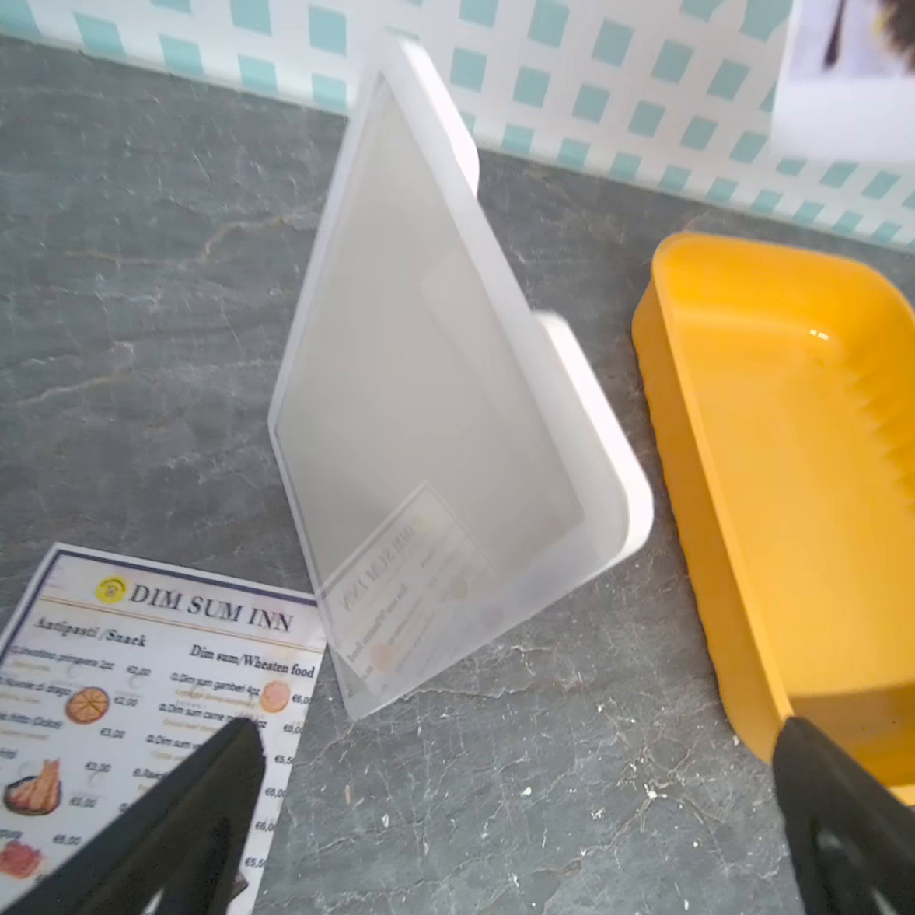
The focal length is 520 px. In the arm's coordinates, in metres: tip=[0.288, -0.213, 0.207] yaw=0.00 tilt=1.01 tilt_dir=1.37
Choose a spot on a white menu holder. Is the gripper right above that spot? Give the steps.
White menu holder: at (466, 483)
Going straight down, the gripper lands at: (395, 758)
Gap right in the picture ~ -0.003 m
Gap up in the picture ~ 0.065 m
Picture right, in the arm's axes = (cos(yaw), sin(yaw)) = (cos(0.00), sin(0.00)) = (1.000, 0.000)
Picture up, in the arm's axes = (-sin(yaw), cos(yaw)) = (0.000, 1.000)
Move = gap right * picture right + gap up * picture up = -0.003 * (1.000, 0.000) + 0.065 * (0.000, 1.000) = (-0.003, 0.065) m
Goal = tip + move = (0.288, -0.213) + (-0.003, 0.065) = (0.285, -0.148) m
Length of the move = sqrt((-0.003)**2 + 0.065**2) = 0.065 m
Lined up (within 0.02 m)? 0.065 >= 0.02, so no
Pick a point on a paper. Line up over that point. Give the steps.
Paper: at (139, 649)
Going straight down, the gripper lands at: (395, 758)
Gap right in the picture ~ -0.125 m
Gap up in the picture ~ 0.043 m
Picture right, in the arm's axes = (cos(yaw), sin(yaw)) = (cos(0.00), sin(0.00)) = (1.000, 0.000)
Picture up, in the arm's axes = (-sin(yaw), cos(yaw)) = (0.000, 1.000)
Move = gap right * picture right + gap up * picture up = -0.125 * (1.000, 0.000) + 0.043 * (0.000, 1.000) = (-0.125, 0.043) m
Goal = tip + move = (0.288, -0.213) + (-0.125, 0.043) = (0.163, -0.170) m
Length of the move = sqrt((-0.125)**2 + 0.043**2) = 0.132 m
Already lined up (within 0.02 m)? 0.132 >= 0.02, so no
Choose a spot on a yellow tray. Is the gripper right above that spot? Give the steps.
Yellow tray: at (886, 610)
Going straight down, the gripper lands at: (395, 758)
Gap right in the picture ~ 0.344 m
Gap up in the picture ~ 0.089 m
Picture right, in the arm's axes = (cos(yaw), sin(yaw)) = (cos(0.00), sin(0.00)) = (1.000, 0.000)
Picture up, in the arm's axes = (-sin(yaw), cos(yaw)) = (0.000, 1.000)
Move = gap right * picture right + gap up * picture up = 0.344 * (1.000, 0.000) + 0.089 * (0.000, 1.000) = (0.344, 0.089) m
Goal = tip + move = (0.288, -0.213) + (0.344, 0.089) = (0.632, -0.124) m
Length of the move = sqrt(0.344**2 + 0.089**2) = 0.355 m
Lined up (within 0.02 m)? 0.355 >= 0.02, so no
